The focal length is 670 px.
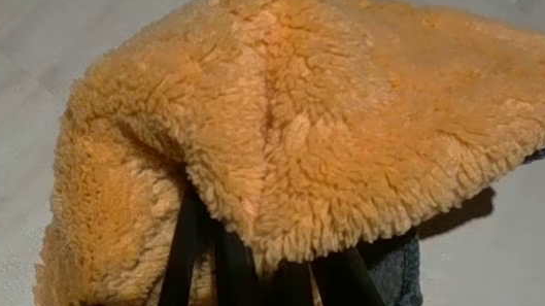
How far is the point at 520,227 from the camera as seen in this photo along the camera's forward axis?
0.218 meters

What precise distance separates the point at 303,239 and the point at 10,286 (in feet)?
0.412

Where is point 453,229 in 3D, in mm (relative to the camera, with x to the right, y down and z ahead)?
(56, 24, 215)

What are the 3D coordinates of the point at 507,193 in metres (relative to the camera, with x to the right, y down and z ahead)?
(0.075, 0.013, 0.222)

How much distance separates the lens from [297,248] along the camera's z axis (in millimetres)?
97

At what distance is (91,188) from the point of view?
0.389 ft

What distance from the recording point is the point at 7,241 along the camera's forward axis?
0.633 feet

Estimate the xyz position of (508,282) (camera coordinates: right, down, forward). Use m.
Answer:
(0.072, 0.040, 0.210)

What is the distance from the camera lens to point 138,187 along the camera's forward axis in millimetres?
117

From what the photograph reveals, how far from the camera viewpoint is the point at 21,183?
0.656 feet

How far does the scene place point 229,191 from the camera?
0.328ft

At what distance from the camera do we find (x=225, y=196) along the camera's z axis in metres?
0.100

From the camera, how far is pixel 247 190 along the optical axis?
0.100 m
